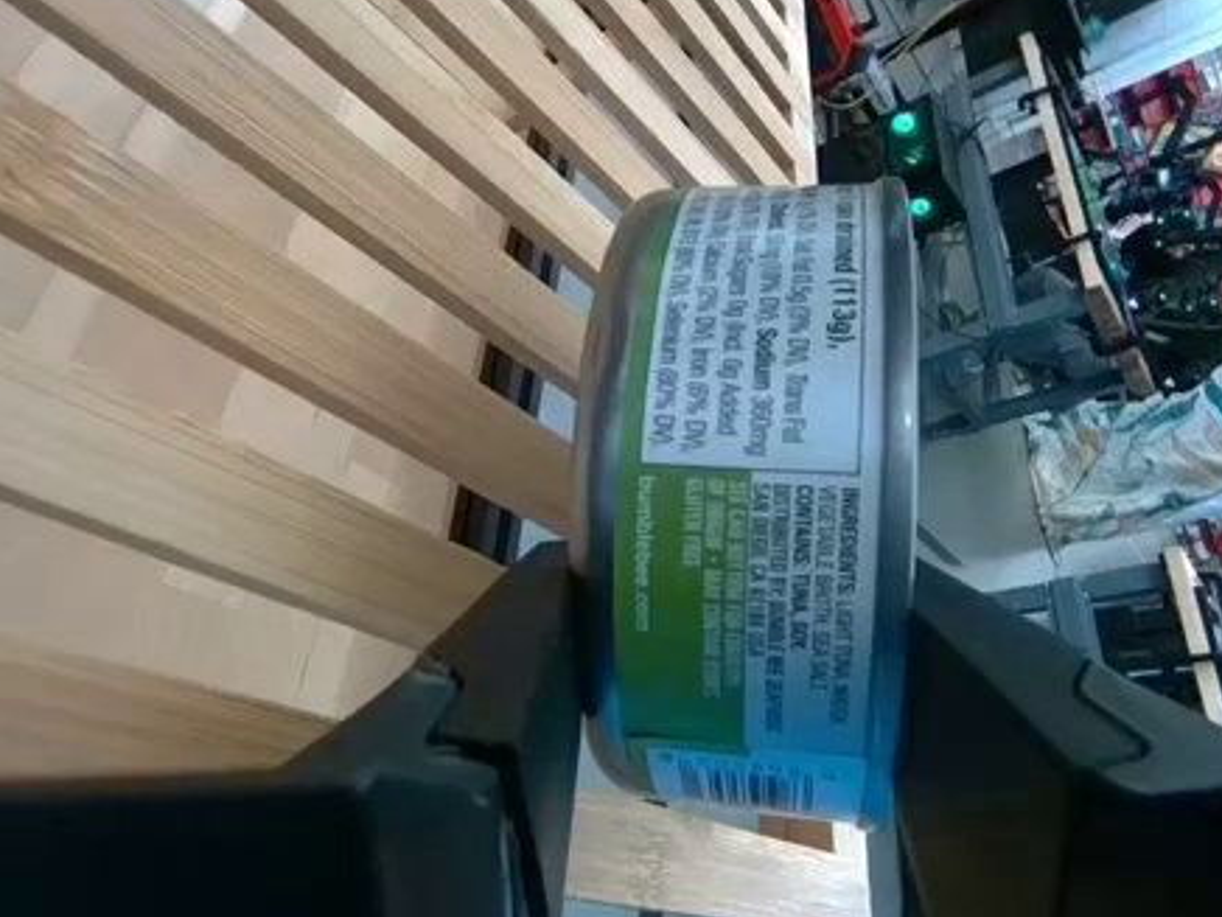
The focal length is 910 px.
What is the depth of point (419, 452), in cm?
13.4
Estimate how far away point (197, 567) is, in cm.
10.6
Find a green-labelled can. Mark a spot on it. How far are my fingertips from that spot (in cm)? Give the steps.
Where the fingertips would meet: at (704, 594), depth: about 10.9 cm
Green-labelled can: at (744, 483), depth: about 9.0 cm
Ahead = object depth - fingertip depth = 9.0 - 10.9 = -1.9 cm
Right of the fingertips: about 0.2 cm
Down from the fingertips: about -1.4 cm
Total distance = sqrt(ahead^2 + right^2 + down^2) = sqrt((-1.9)^2 + 0.2^2 + (-1.4)^2) = 2.4 cm
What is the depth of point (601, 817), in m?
0.145
